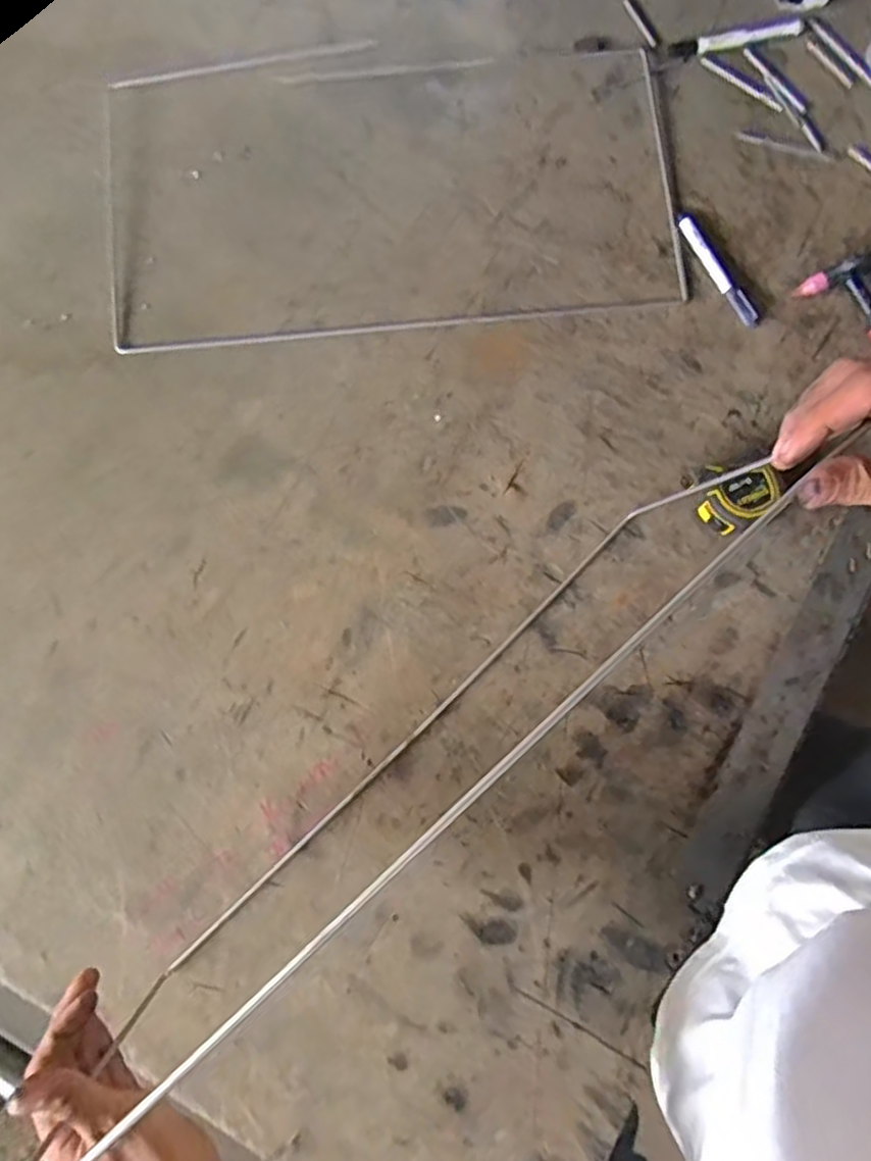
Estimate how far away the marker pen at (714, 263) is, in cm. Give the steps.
Edges: (679, 214), (757, 326)
True span parallel to the image plane ≈ 13.2 cm
Span in the image = √((757 - 679)² + (326 - 214)²) = 136 px
Focal length ≈ 700 px
Depth = focal length × true span / span in the image = 700 × 13.2 / 136 = 67.9 cm
